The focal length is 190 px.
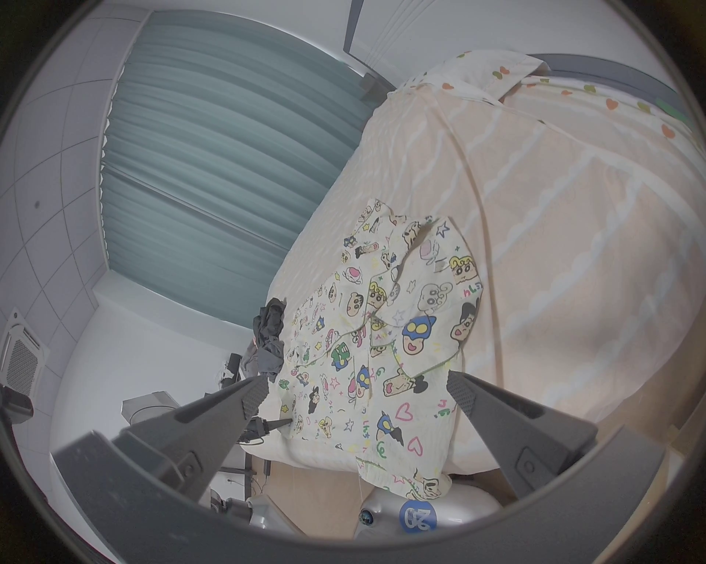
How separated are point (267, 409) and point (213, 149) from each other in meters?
1.87

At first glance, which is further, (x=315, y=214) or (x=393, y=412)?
(x=315, y=214)

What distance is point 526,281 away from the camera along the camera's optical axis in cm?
15.2

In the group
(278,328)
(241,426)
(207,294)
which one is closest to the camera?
(241,426)

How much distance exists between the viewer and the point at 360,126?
1273 mm

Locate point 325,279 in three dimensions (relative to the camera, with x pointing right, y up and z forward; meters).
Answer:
(-0.088, 0.006, 0.609)

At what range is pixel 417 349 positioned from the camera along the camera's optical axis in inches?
8.26

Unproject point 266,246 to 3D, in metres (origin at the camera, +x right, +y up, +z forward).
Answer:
(-0.887, 0.361, 1.855)

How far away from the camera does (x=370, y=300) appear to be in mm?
343

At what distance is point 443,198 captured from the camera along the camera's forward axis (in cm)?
27.2

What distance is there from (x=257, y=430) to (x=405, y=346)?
440mm

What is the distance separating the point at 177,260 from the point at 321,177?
1.90m

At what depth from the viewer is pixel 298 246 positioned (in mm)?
1351

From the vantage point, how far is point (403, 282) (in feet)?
0.97

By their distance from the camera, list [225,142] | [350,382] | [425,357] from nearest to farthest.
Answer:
[425,357] → [350,382] → [225,142]

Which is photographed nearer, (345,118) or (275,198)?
(345,118)

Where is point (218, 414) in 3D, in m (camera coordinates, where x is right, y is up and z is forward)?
(-0.045, -0.044, 0.048)

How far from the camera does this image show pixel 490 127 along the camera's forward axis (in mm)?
200

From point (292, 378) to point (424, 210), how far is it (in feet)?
1.70

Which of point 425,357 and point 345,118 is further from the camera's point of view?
point 345,118

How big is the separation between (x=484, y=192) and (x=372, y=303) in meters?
0.25

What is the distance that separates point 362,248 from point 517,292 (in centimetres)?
33.8

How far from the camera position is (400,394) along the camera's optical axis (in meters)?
0.22
